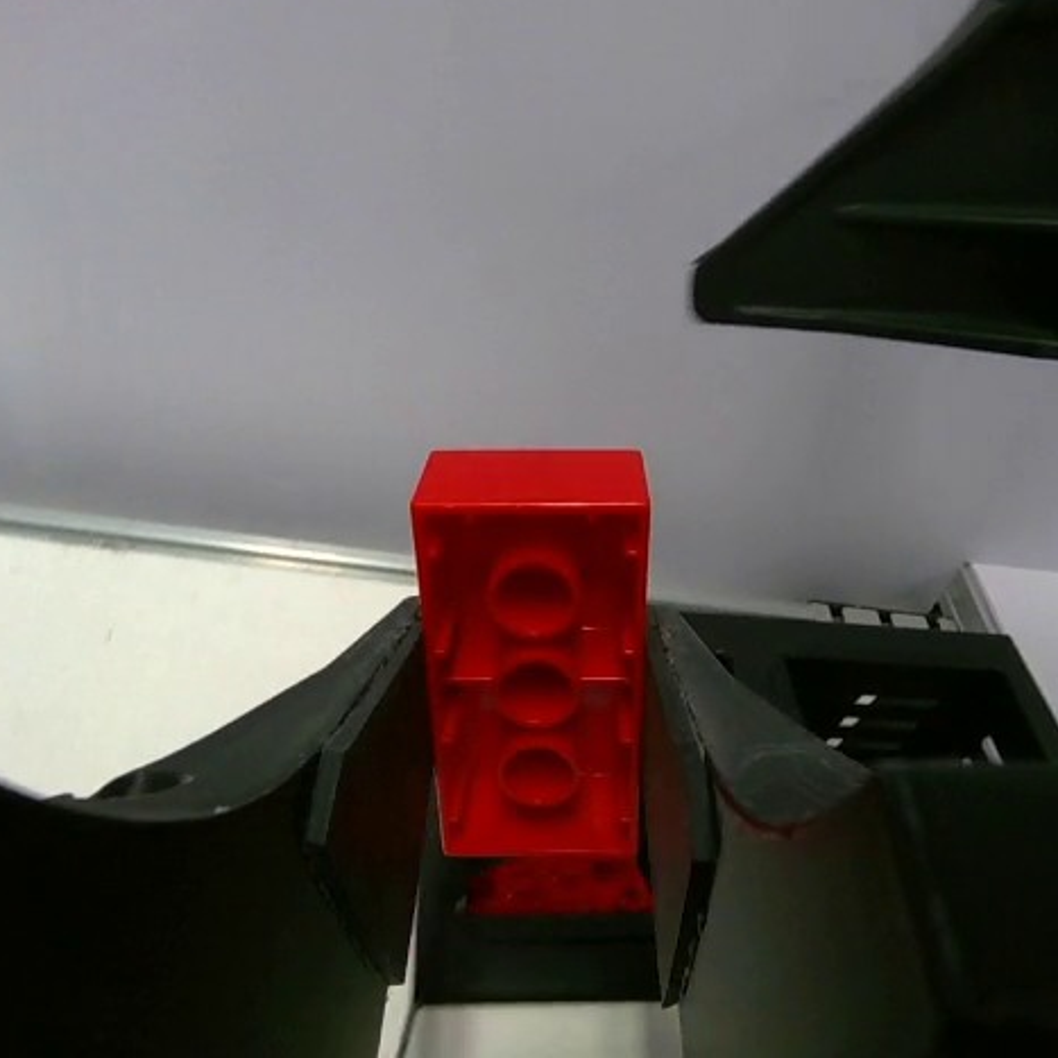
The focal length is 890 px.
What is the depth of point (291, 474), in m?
0.448
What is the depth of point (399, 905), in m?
0.113
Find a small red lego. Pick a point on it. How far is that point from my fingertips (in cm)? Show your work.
Where the fingertips would meet: at (539, 623), depth ≈ 14.9 cm
Small red lego: at (531, 538), depth ≈ 11.8 cm
Forward = object depth - fingertip depth = 11.8 - 14.9 = -3.1 cm
Right of the fingertips ≈ 0.0 cm
Down from the fingertips ≈ -1.5 cm
Total distance = √(forward² + right² + down²) = √((-3.1)² + 0.0² + (-1.5)²) = 3.4 cm
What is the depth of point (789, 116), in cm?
34.1
